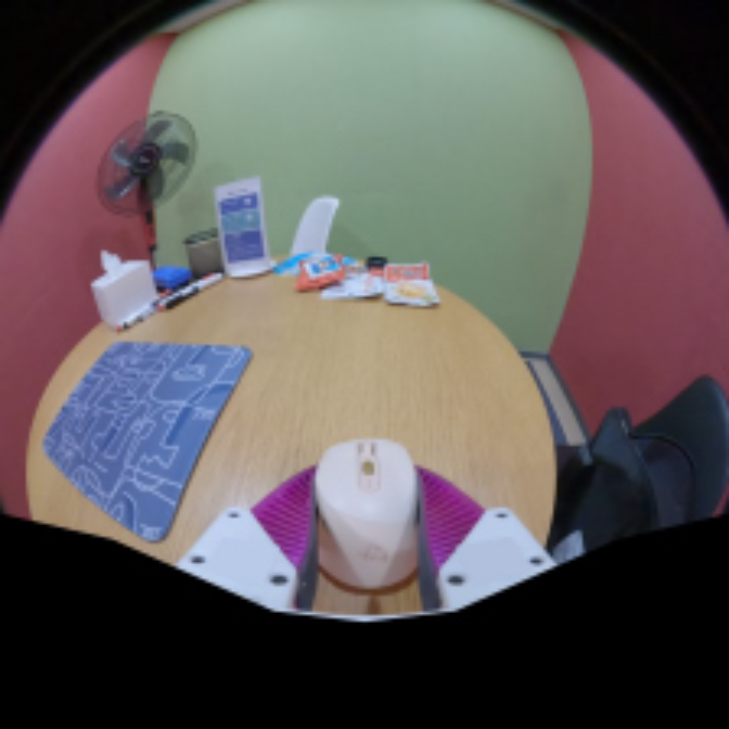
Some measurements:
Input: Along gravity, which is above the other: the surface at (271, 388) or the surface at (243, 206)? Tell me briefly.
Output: It's the surface at (243, 206).
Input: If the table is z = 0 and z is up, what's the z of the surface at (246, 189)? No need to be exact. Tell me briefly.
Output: It's 0.18 m up.
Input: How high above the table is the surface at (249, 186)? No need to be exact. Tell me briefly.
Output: It's 0.18 m up.
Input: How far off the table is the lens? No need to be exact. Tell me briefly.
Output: It's 0.20 m up.
